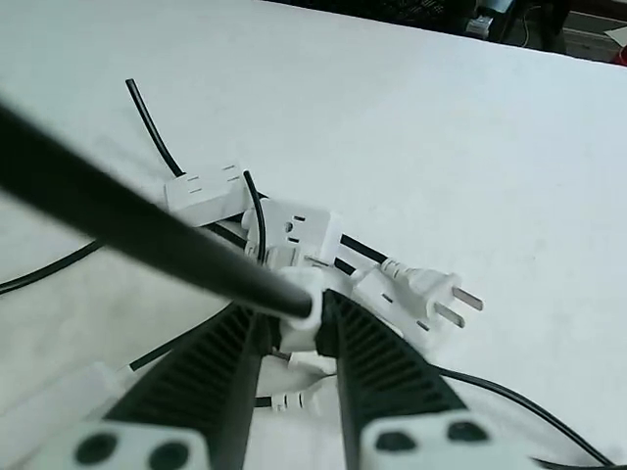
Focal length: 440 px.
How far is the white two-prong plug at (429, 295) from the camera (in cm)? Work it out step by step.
Physical span ≈ 2.5 cm
Edge pixels: (423, 321), (435, 271)
Span in the image = √((435 − 423)² + (321 − 271)²) = 51 px
Depth = focal length × physical span / span in the image = 440 × 2.5 / 51 = 21.6 cm
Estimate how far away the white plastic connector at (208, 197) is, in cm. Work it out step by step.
Physical span ≈ 2.8 cm
Edge pixels: (201, 174), (215, 221)
Span in the image = √((215 − 201)² + (221 − 174)²) = 49 px
Depth = focal length × physical span / span in the image = 440 × 2.8 / 49 = 25.1 cm
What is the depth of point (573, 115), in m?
0.34
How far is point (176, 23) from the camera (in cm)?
41.1
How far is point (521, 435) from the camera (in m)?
0.21
